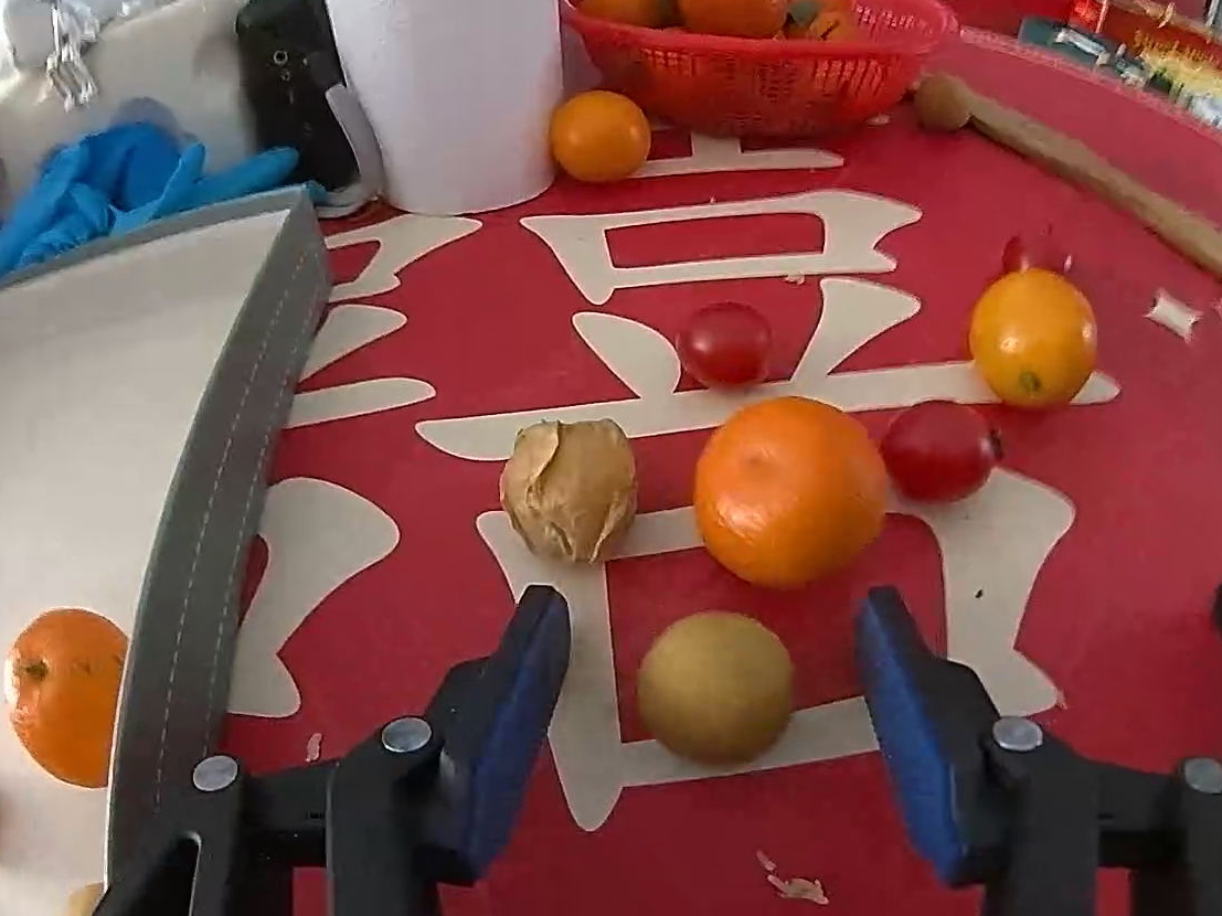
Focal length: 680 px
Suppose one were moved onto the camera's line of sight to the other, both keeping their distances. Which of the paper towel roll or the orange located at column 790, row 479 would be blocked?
the paper towel roll

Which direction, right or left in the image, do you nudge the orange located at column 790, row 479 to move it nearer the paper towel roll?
left

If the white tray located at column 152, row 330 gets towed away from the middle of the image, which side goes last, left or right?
right

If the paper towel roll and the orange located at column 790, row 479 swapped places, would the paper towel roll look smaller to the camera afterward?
no

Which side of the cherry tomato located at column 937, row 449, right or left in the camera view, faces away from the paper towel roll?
right

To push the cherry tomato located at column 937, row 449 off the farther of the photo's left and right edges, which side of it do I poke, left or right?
right

